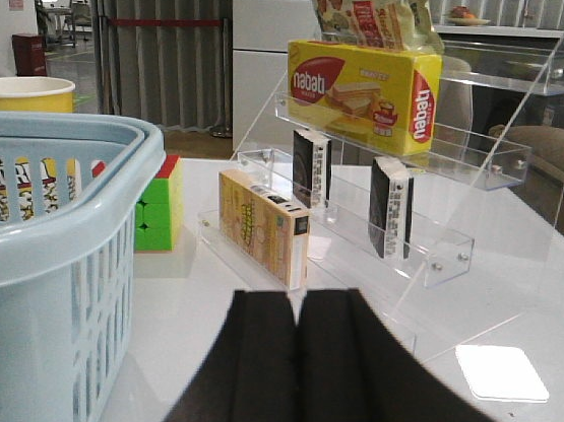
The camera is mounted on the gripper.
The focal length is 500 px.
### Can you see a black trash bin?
No

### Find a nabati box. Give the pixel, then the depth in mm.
(367, 92), 481 mm

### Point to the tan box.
(262, 223)

